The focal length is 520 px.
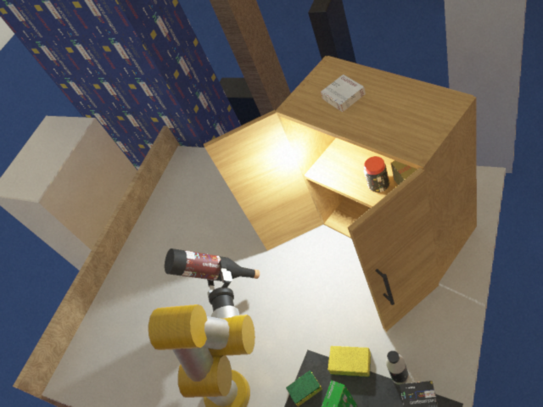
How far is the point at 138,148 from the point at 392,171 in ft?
4.657

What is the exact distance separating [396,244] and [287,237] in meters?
0.600

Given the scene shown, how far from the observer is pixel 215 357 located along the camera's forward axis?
1413 millimetres

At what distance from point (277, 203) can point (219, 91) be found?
0.868m

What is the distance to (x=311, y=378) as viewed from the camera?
1.483 metres

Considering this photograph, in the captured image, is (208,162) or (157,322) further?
(208,162)

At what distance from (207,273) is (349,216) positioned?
539 millimetres

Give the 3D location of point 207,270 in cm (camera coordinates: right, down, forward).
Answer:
(-19.0, 19.8, 154.6)

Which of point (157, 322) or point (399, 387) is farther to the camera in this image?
point (399, 387)

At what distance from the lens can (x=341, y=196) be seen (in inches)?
71.56

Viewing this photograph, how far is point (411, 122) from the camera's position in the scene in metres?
1.229

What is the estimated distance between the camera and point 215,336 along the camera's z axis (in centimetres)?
135.2

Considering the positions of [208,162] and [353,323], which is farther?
[208,162]

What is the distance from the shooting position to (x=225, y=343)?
4.538 ft

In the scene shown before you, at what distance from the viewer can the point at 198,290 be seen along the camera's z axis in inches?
71.51

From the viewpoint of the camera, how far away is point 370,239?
1.171m

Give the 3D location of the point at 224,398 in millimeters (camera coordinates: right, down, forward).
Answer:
(-133, 552, 1471)
